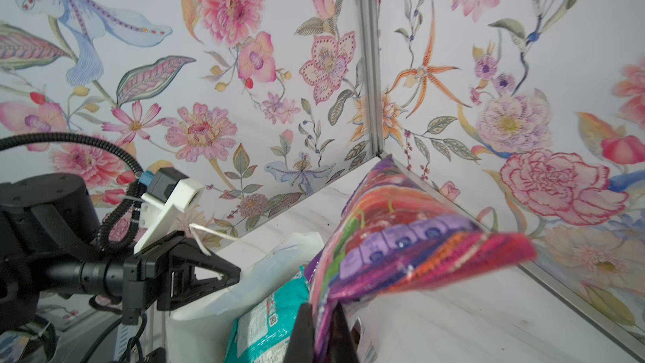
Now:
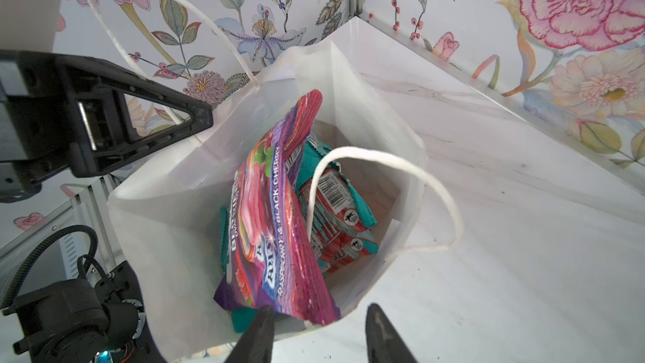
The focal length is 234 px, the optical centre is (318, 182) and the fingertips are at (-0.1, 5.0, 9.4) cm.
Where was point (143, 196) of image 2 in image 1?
[187, 318]
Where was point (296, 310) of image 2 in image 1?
out of view
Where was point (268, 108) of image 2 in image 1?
[279, 263]
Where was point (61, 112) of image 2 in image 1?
[163, 277]
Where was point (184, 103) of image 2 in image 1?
[225, 270]
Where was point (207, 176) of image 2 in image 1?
[229, 307]
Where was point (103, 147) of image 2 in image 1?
[176, 294]
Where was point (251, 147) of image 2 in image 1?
[263, 289]
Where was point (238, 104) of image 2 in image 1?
[256, 264]
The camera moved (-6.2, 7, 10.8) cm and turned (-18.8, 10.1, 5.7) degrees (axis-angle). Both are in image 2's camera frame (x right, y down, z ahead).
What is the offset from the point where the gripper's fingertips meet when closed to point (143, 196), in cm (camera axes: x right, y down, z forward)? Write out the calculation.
In image 1: (187, 318)
Lens distortion: small, but non-square pixels can throw off triangulation
Depth ~ 18.4 cm
Right of the camera = (x - centre x) * depth / focal length = (143 - 318) * 18.4 / 234 = -13.8 cm
Down from the camera = (y - centre y) * depth / focal length = (196 - 182) * 18.4 / 234 = 1.1 cm
From the fingertips = (right, down, depth) - fingertips = (-13.8, 1.1, 18.4) - (-0.1, 5.0, 9.4) = (-13.7, -3.9, 9.0) cm
Would the fingertips close on that exact spot? no
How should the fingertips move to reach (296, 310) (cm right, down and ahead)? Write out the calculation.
In image 1: out of view, so can't triangulate
Depth ~ 12.9 cm
Right of the camera ~ -1.2 cm
Down from the camera ~ 6.6 cm
From the fingertips = (right, down, depth) - fingertips = (-1.2, 6.6, 12.9) - (-0.1, 5.0, 9.4) = (-1.1, 1.6, 3.5) cm
Would the fingertips close on that exact spot? no
